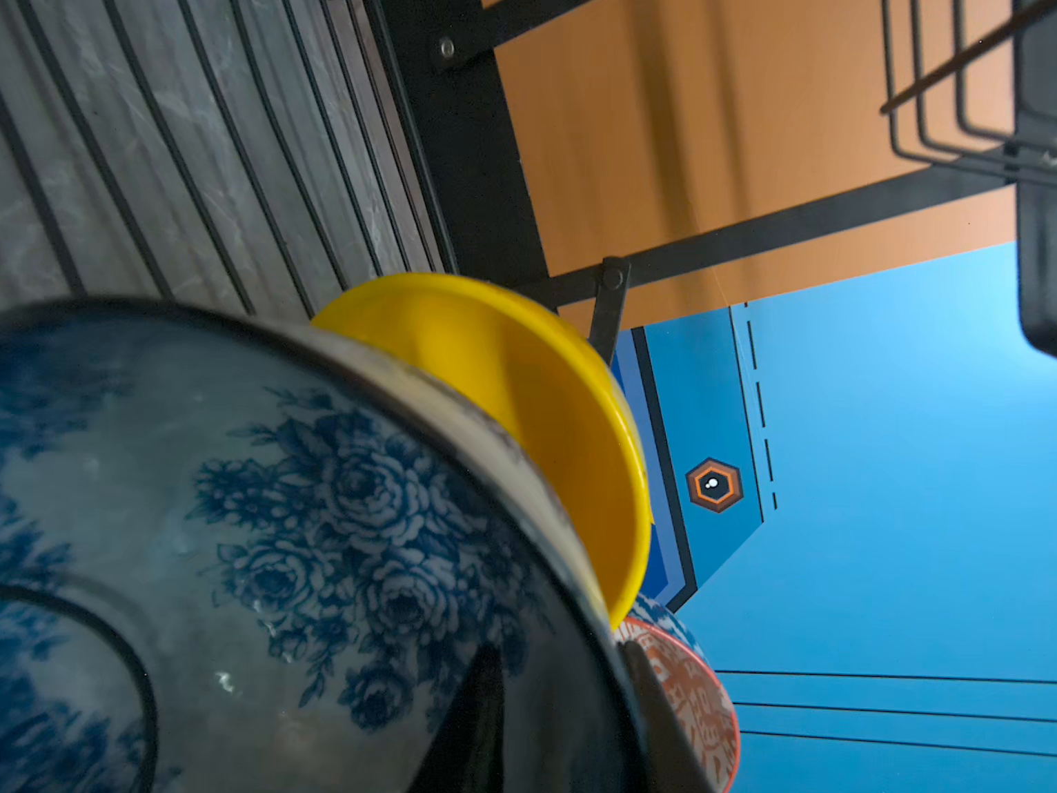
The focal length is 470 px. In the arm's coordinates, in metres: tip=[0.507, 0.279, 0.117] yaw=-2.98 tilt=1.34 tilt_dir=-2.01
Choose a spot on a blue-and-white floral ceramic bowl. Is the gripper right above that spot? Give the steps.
Blue-and-white floral ceramic bowl: at (324, 515)
Where the gripper would land: (399, 665)
Error right in the image ≈ -0.020 m
Error up in the image ≈ 0.030 m
Image right, in the arm's axes = (cos(yaw), sin(yaw)) = (cos(-2.98), sin(-2.98)) = (-0.987, -0.161)
Image up, in the arm's axes = (-sin(yaw), cos(yaw)) = (0.161, -0.987)
Move = error right × image right + error up × image up = -0.020 × (-0.987, -0.161) + 0.030 × (0.161, -0.987) = (0.025, -0.026) m
Target = tip + move = (0.507, 0.279) + (0.025, -0.026) = (0.532, 0.253) m
Length of the move = √(0.025² + (-0.026)²) = 0.036 m
Lined up (within 0.02 m)? 0.036 ≥ 0.02, so no
